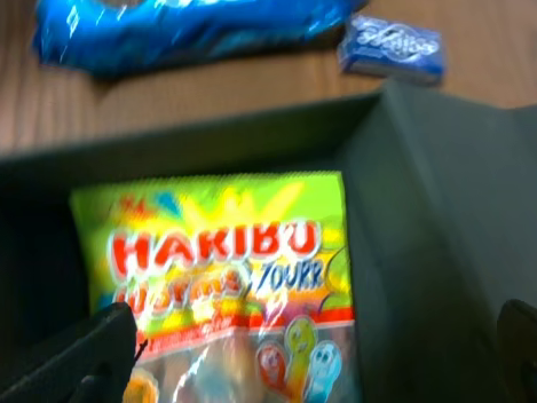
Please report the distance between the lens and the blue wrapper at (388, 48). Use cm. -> 26.5
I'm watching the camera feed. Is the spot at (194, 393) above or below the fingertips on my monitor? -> below
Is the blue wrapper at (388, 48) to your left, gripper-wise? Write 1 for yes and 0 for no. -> 0
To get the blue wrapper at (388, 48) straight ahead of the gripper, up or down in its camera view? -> up
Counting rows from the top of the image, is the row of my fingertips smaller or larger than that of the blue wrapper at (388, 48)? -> larger
